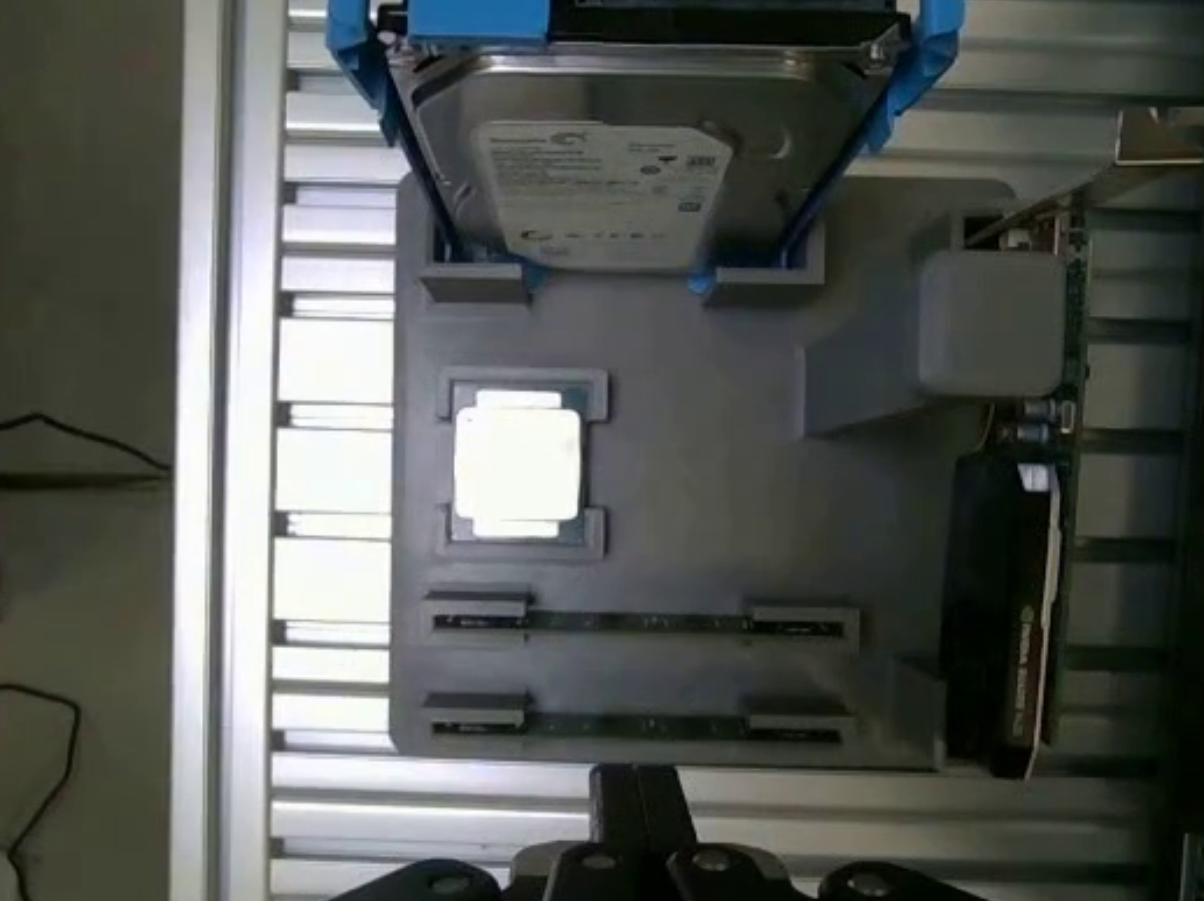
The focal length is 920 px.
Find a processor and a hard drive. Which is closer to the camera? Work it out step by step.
Processor: pixel (522, 462), depth ≈ 30.7 cm
Hard drive: pixel (625, 168), depth ≈ 22.1 cm
Compare the depths: 22.1 < 30.7
Answer: hard drive
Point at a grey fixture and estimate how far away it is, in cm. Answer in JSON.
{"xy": [753, 506], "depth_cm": 31.9}
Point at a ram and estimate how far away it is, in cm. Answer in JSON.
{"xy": [636, 718], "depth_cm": 32.2}
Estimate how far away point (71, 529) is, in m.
1.186
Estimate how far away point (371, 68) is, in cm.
18.1
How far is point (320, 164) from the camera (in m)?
0.329
